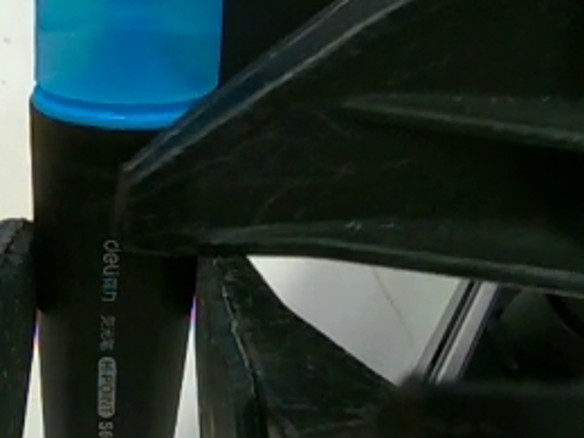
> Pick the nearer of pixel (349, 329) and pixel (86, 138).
Pixel (86, 138).
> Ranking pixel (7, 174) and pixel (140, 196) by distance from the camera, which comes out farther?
Pixel (7, 174).
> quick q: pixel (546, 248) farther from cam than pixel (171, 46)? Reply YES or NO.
YES.
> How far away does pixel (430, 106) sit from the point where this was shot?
12.8 cm.
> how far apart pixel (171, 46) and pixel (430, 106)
3.7 cm.
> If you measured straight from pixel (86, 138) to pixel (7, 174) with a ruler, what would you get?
42.7 cm.
